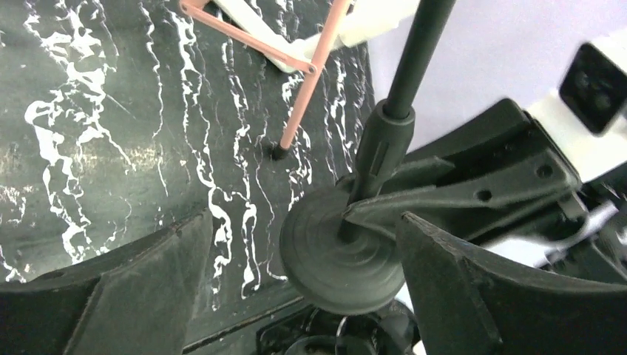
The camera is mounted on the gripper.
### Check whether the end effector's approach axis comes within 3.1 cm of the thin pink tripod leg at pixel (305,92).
No

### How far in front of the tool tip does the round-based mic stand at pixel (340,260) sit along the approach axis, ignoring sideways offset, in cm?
Around 2.4 cm

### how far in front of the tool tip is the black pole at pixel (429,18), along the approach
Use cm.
Around 3.2 cm

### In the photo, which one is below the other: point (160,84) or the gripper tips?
The gripper tips

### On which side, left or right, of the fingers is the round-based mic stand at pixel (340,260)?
Right

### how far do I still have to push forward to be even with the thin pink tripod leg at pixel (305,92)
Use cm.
Around 20.0 cm

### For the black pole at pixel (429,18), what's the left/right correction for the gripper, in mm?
Right by 45 mm

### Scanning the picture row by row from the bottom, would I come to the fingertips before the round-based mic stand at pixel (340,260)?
No

